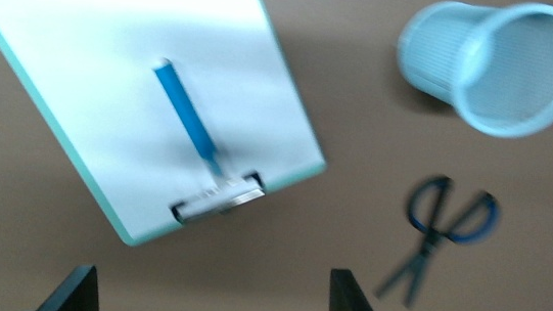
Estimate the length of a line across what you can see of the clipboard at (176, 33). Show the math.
Actual size ≈ 22.1 cm
Endpoints: (28, 93), (259, 1)
Apparent size = √((259 - 28)² + (93 - 1)²) = 249 px
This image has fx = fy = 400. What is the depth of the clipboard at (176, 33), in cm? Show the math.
Depth = focal length × actual size / apparent size = 400 × 22.1 / 249 = 35.5 cm
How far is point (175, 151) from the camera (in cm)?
37.7
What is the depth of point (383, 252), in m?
0.428
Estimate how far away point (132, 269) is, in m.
0.424
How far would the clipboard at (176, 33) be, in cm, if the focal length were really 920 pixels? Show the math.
Depth = focal length × actual size / apparent size = 920 × 22.1 / 249 = 81.7 cm
